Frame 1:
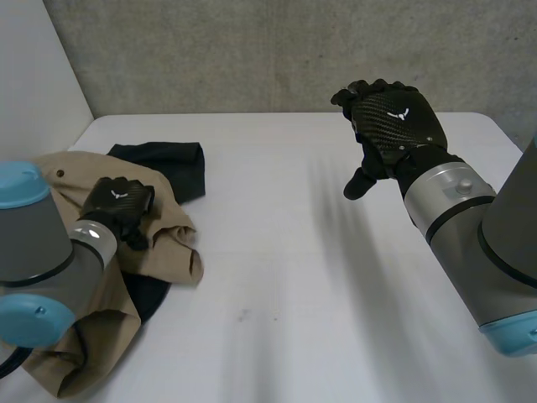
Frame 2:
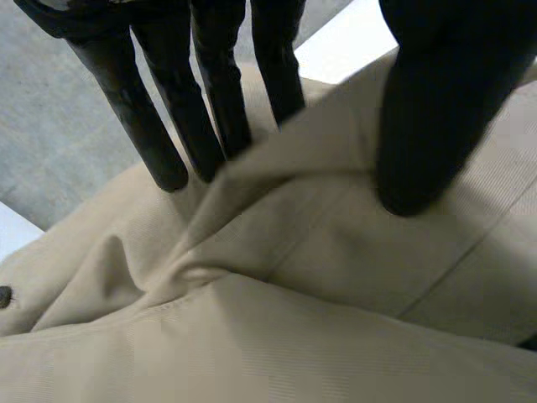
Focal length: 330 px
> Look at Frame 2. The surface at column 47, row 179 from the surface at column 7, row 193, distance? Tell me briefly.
Roughly 6.6 centimeters in a straight line.
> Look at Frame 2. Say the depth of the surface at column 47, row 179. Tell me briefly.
Approximately 58.4 centimeters.
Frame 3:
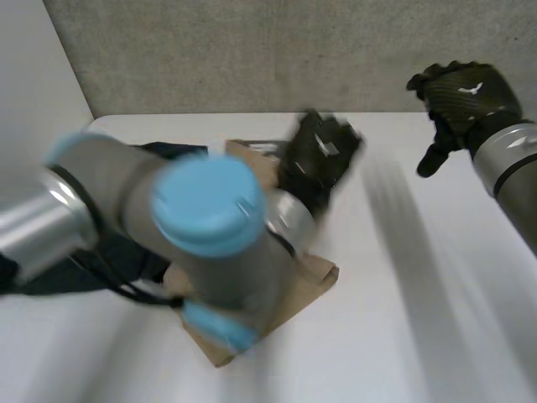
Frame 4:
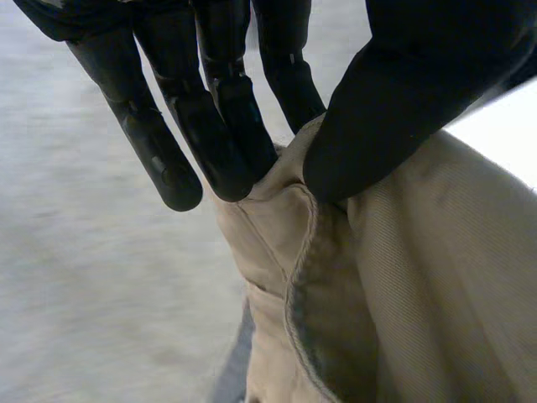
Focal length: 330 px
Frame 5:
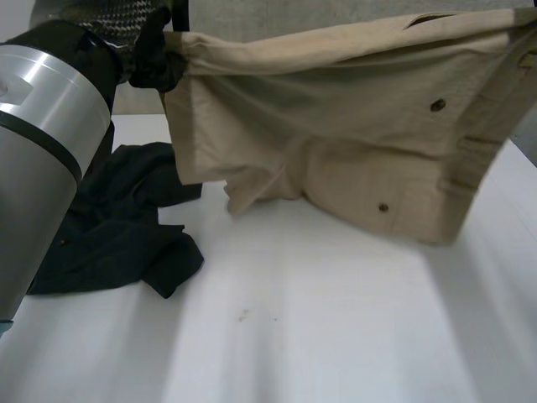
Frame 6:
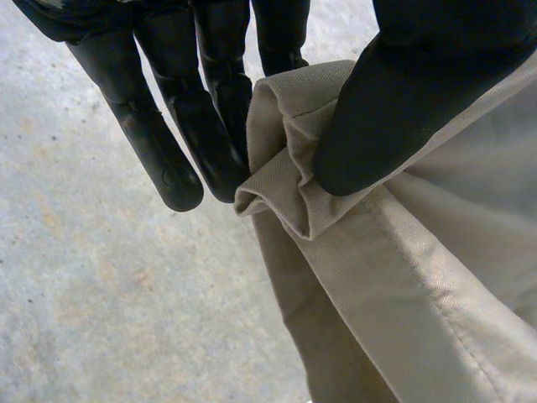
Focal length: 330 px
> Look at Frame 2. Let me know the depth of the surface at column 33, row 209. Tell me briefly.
Around 59.3 centimeters.
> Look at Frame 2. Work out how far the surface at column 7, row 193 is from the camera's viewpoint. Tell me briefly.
About 56.9 centimeters from the camera.
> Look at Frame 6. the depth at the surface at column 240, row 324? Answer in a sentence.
I'd say 69.4 centimeters.
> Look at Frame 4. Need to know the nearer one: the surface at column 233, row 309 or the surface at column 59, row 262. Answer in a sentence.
It's the surface at column 59, row 262.
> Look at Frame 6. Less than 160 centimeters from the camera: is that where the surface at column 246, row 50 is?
yes
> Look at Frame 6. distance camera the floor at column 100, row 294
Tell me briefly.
About 64.8 centimeters.
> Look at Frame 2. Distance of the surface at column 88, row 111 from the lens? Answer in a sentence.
Its depth is about 57.0 centimeters.
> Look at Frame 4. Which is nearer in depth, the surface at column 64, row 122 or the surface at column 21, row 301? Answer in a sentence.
The surface at column 21, row 301 is nearer the lens.
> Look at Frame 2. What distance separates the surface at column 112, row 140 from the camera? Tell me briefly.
Maybe 59.9 centimeters.
